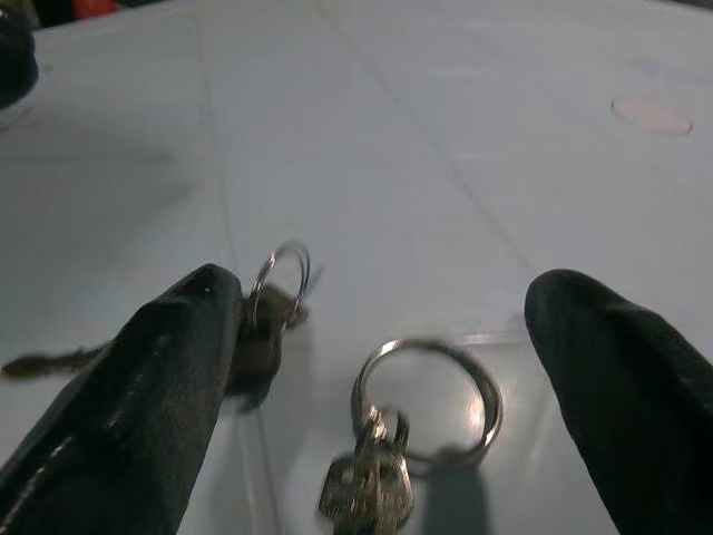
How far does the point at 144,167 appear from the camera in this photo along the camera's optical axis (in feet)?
0.654

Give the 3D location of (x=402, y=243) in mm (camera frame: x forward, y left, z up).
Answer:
(177, -19, 7)

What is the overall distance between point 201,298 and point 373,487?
0.211 ft

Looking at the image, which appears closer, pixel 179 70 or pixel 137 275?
pixel 137 275

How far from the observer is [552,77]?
1.038ft

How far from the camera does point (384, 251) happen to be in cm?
17.3

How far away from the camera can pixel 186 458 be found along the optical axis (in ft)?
0.237

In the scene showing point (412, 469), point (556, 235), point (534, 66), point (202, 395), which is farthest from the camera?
point (534, 66)

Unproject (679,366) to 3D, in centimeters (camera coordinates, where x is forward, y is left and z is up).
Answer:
(6.3, -4.6, -1.5)

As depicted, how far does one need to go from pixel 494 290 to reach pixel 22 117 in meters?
0.234

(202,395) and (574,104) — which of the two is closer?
(202,395)

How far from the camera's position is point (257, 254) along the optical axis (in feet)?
0.541

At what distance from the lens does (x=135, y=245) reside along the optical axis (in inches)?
6.45

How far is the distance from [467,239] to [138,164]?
0.147 metres

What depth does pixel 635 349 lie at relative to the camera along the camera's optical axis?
0.068 metres

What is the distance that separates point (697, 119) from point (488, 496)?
0.961 ft

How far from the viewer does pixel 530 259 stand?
0.176 metres
